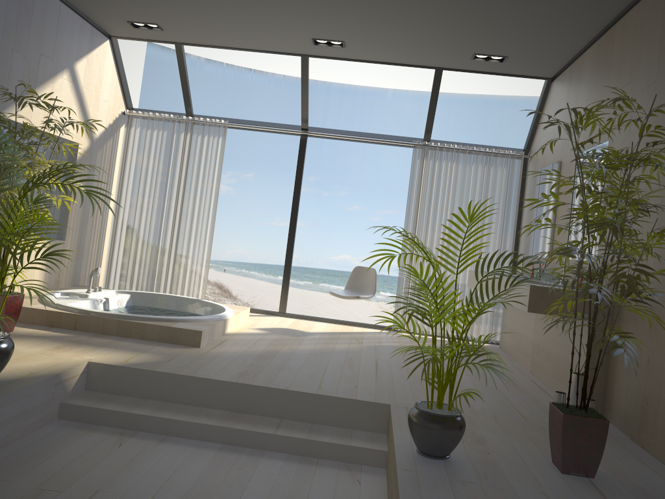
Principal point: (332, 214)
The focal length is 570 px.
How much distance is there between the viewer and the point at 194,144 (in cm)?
651

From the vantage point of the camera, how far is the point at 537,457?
8.93 ft

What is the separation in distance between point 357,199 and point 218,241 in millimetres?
4146

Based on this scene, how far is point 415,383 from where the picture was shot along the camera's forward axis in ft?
12.9

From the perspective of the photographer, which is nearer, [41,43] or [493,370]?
[493,370]

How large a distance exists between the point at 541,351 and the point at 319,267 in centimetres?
1224

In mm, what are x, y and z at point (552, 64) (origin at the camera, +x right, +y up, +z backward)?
(2024, 1383, -5292)

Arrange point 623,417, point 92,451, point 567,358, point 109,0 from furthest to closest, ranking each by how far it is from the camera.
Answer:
point 109,0 > point 567,358 > point 623,417 > point 92,451

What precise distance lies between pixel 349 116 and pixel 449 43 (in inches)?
468

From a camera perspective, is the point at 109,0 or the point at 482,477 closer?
the point at 482,477

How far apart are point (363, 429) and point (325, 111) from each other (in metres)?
14.2

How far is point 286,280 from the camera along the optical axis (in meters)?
6.43

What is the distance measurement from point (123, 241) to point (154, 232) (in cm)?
37

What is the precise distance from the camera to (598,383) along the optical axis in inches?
143

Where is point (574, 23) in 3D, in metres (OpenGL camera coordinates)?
(1.83, 1.45, -4.35)

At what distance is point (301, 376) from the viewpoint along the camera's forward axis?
148 inches

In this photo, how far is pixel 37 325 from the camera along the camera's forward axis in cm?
434

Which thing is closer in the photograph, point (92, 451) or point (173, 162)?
point (92, 451)

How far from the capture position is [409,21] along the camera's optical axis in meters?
4.69

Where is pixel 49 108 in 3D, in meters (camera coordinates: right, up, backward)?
(-2.01, 0.76, -4.08)

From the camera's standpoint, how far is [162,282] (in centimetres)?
642

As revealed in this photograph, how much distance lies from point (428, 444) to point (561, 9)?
3219 mm

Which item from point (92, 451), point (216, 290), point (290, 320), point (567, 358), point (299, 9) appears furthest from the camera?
point (216, 290)
